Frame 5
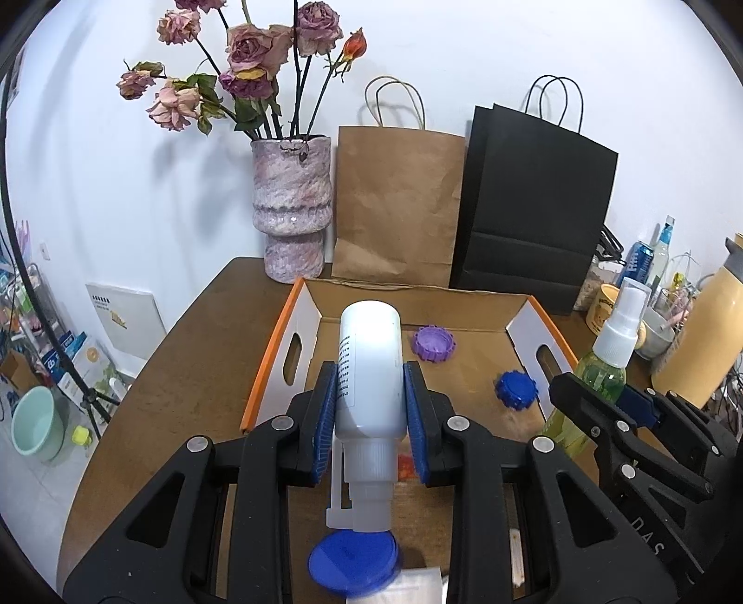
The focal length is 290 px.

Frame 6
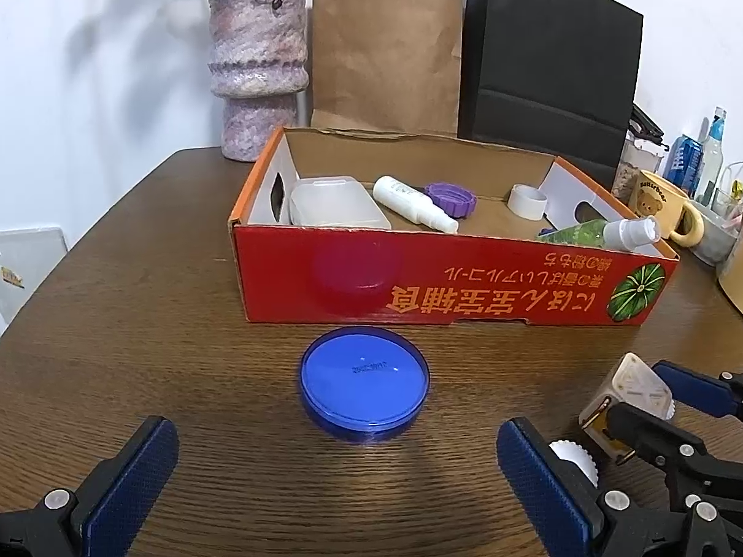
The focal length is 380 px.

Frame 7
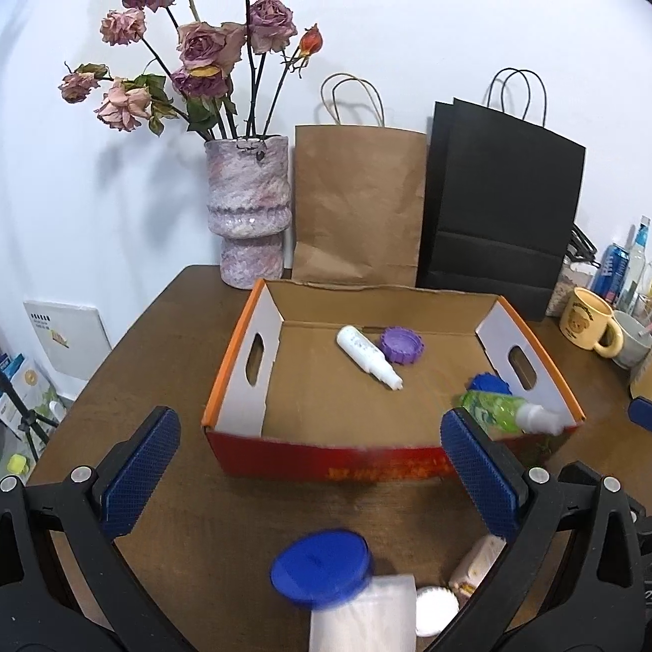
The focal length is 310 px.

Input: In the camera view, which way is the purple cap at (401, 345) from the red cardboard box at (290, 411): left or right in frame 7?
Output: right
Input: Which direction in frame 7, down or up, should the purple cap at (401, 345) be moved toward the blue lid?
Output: down
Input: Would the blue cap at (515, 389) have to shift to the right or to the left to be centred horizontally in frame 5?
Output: left
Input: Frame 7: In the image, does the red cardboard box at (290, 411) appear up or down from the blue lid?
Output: up
